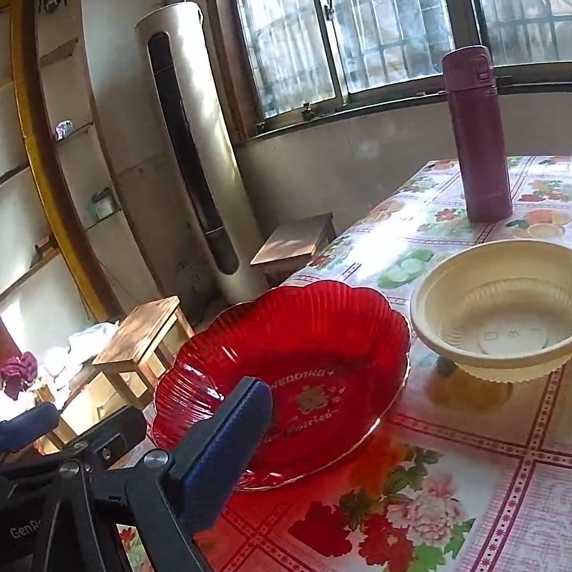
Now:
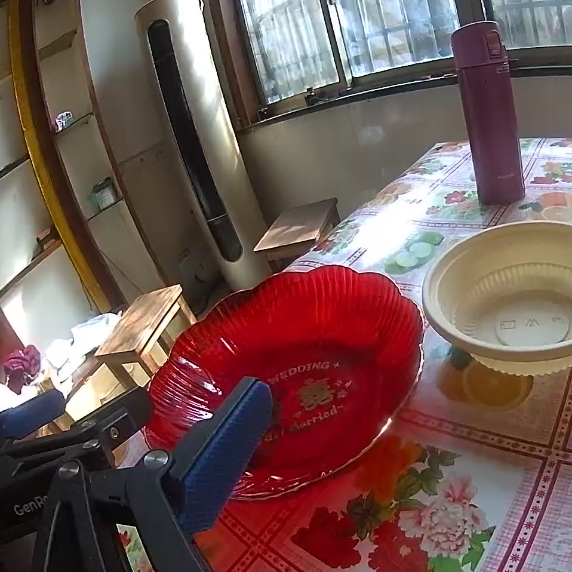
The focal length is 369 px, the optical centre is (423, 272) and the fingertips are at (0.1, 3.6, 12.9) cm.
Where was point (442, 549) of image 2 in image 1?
[426, 539]
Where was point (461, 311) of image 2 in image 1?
[447, 324]
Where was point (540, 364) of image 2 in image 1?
[517, 372]
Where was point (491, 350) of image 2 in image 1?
[473, 358]
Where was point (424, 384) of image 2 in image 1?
[413, 390]
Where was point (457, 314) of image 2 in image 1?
[443, 326]
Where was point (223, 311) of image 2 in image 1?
[225, 321]
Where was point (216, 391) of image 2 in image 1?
[218, 396]
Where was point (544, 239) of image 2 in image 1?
[527, 256]
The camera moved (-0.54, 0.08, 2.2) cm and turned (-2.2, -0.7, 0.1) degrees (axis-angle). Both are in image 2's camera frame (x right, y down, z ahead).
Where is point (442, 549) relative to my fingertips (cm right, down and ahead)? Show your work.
In image 1: (426, 539)
Lens distortion: too large to triangulate
Depth ≈ 14.4 cm
Right of the camera ≈ 1.0 cm
Down from the camera ≈ 13.7 cm
From the fingertips = (right, down, depth) - fingertips = (1.0, 13.7, 14.4) - (0.1, 3.6, 12.9) = (0.9, 10.1, 1.5) cm
If I closed now, would that point be between the fingertips? no
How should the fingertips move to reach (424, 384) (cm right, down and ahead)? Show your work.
In image 1: (413, 390)
Lens distortion: small
Without the rotation = (413, 390) rotated by (2.2, 0.7, -0.1) degrees = (418, 375)
Shift in y = 375 - 384 = -9 px, too small to triangulate
Depth ≈ 24.4 cm
Right of the camera ≈ 0.1 cm
Down from the camera ≈ 7.6 cm
From the fingertips = (right, down, depth) - fingertips = (0.1, 7.6, 24.4) - (0.1, 3.6, 12.9) = (0.0, 4.0, 11.5) cm
If I closed now, would that point be between the fingertips? no
